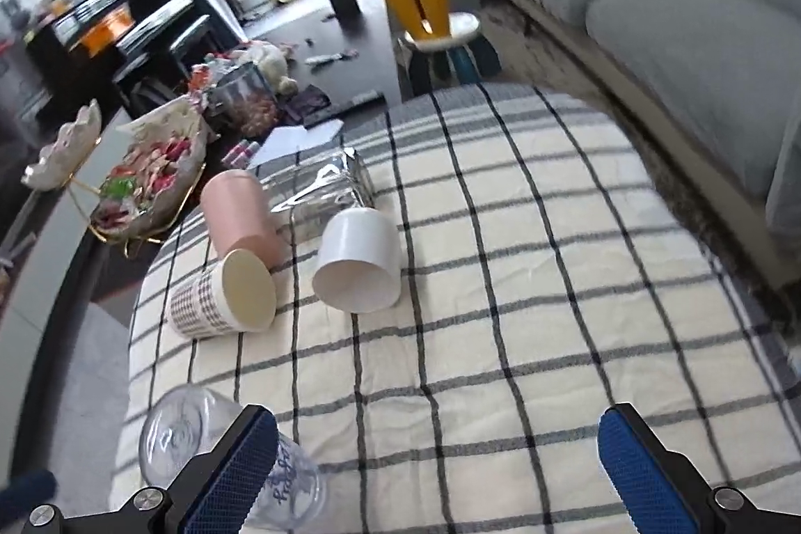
Query: For a two-finger grasp, how wide is the white cup near [355, 279]? Reply in plain English.
Result: About 6.1 cm, judging by the image.
Query: What is the depth value of the white cup near [355, 279]? Reply in plain English.
Result: Its depth is about 31.3 cm.
